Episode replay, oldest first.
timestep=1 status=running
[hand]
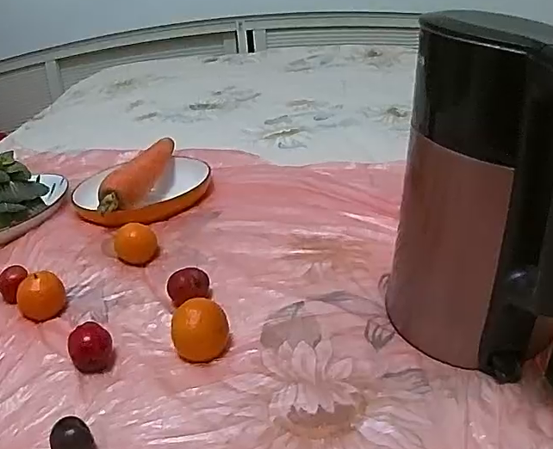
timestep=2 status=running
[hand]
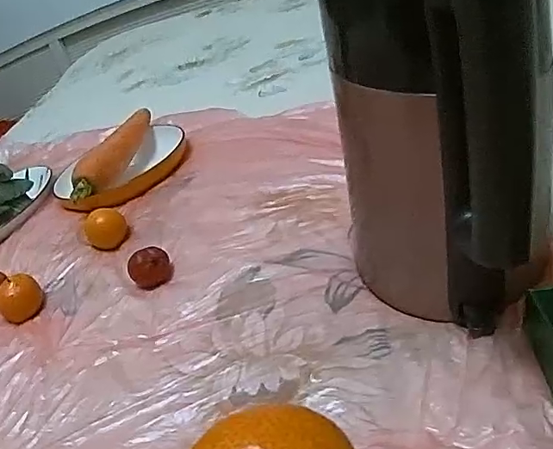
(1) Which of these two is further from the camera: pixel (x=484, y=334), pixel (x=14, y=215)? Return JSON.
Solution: {"answer": "pixel (x=14, y=215)"}
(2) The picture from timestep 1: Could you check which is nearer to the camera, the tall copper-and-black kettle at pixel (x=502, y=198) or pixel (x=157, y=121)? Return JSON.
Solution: {"answer": "tall copper-and-black kettle at pixel (x=502, y=198)"}
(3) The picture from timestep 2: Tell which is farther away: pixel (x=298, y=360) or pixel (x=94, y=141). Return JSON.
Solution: {"answer": "pixel (x=94, y=141)"}
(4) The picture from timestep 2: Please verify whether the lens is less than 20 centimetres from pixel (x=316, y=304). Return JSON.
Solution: {"answer": false}
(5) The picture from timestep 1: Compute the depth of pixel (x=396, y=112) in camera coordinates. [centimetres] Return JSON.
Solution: {"answer_cm": 90.1}
